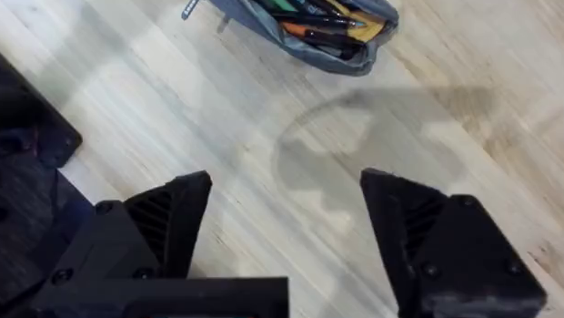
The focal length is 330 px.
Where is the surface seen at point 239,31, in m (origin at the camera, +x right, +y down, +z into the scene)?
(-0.053, -0.160, 0.416)

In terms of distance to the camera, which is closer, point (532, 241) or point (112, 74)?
point (532, 241)

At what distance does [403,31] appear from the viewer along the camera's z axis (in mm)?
381

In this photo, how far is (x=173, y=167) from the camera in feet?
1.545

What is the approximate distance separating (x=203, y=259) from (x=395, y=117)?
33.3 centimetres

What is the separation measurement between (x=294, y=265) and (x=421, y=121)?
25.5cm

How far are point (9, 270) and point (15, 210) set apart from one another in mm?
356

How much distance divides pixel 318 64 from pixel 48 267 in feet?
6.409

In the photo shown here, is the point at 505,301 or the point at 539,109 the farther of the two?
the point at 539,109

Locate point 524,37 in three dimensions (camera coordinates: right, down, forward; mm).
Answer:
(265, -132, 361)

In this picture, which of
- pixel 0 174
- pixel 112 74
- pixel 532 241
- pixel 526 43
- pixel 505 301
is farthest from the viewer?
pixel 0 174

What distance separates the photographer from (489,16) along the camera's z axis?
363 mm

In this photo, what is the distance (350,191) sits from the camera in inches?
17.00

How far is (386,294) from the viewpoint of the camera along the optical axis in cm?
45.2

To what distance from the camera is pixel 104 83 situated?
464 mm

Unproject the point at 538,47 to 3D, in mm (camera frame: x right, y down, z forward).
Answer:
(279, -121, 360)

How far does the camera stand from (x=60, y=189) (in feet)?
5.252

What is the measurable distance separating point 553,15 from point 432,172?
208mm

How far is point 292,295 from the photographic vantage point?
1.566ft

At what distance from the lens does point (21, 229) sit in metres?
1.685

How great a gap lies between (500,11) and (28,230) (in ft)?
6.798

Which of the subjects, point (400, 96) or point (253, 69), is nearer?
point (400, 96)

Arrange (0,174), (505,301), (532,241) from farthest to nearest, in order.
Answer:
(0,174) > (532,241) > (505,301)
